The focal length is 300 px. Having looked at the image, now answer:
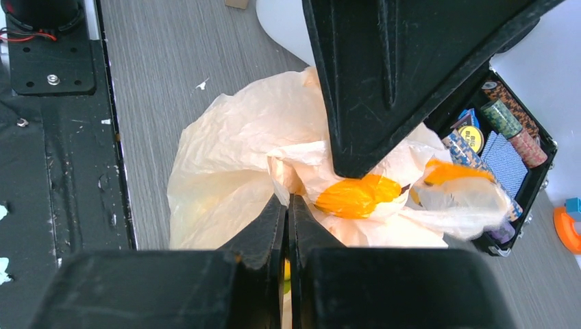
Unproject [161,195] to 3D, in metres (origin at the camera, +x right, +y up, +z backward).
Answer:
(-0.142, -0.033, -0.320)

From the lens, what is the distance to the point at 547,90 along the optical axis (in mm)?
569

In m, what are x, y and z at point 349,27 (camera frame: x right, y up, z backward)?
(0.018, 0.044, -0.093)

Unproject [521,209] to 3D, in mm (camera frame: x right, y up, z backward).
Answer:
(357, -68, -456)

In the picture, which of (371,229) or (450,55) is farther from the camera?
(371,229)

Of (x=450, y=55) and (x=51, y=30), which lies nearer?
(x=450, y=55)

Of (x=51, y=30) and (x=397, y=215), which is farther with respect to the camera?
(x=51, y=30)

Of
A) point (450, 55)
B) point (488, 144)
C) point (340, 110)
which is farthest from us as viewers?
point (488, 144)

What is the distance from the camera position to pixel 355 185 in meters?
0.120

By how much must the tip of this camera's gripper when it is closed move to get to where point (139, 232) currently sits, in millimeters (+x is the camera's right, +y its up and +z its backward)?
(-154, -52, -153)

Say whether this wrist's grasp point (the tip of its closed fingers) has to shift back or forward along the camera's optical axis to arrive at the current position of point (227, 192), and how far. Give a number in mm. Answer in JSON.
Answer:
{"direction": "forward", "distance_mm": 54}

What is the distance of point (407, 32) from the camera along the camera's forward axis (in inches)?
3.44

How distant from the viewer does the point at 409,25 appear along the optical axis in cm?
8.6

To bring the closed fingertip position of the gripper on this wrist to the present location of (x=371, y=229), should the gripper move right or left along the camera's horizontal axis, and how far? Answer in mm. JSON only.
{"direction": "right", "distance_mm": 37}

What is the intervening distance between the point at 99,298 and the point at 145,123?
34.4cm

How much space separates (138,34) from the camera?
0.363 metres

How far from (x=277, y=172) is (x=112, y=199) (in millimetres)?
252

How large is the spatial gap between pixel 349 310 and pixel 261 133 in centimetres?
15.4

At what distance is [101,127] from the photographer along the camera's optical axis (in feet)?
1.038

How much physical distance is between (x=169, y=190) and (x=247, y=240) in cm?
24.4

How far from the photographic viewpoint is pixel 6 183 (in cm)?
27.2

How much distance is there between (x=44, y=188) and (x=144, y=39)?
0.670 feet

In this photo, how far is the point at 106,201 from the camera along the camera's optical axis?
0.299 metres

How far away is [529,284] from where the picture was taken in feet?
1.582

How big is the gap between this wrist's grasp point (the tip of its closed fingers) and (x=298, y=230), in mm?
55

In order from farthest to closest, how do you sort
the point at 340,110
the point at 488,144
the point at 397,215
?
the point at 488,144 → the point at 397,215 → the point at 340,110

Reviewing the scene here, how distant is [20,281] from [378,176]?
1.050 feet
